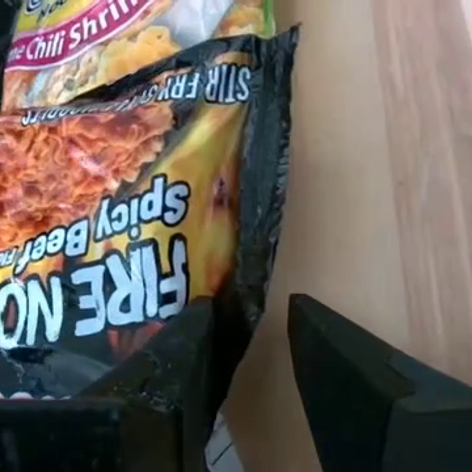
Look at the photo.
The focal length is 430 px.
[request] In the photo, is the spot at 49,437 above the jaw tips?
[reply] No.
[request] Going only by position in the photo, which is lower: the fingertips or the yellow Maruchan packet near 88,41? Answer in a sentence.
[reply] The fingertips are lower in the photo.
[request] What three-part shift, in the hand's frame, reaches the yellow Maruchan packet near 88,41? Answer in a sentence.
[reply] Move 2.0in to the left, 2.7in up and 2.4in forward.
